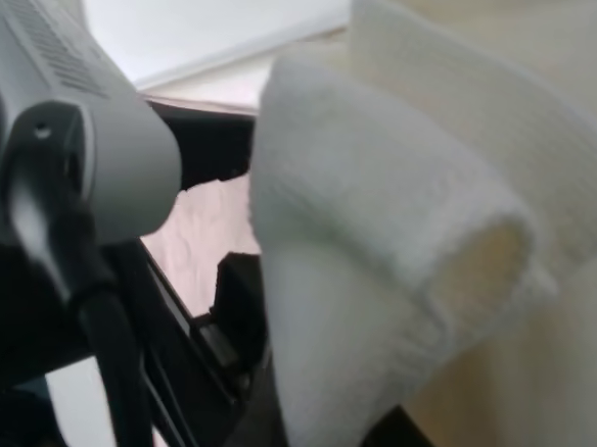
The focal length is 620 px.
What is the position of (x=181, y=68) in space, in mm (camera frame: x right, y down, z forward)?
(-59, -79, 318)

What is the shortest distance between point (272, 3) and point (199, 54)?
66 mm

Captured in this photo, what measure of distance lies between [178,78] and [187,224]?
81 millimetres

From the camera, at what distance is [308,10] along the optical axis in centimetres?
22.9

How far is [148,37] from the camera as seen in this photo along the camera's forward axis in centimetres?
34.2

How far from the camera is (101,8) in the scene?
15.09 inches

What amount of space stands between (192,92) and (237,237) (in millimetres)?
77

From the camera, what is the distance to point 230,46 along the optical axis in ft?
0.91

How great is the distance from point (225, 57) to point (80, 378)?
19.09 inches

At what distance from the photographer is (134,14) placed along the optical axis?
35.0 centimetres

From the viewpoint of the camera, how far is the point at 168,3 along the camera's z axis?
31.5cm

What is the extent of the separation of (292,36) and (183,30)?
92mm

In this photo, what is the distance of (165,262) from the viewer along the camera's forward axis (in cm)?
39.0

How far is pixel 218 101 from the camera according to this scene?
0.30 metres

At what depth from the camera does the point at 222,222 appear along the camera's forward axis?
317mm

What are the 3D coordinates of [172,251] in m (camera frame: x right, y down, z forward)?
(-0.076, 0.017, 0.378)

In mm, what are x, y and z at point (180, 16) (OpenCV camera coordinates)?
(-58, -102, 308)
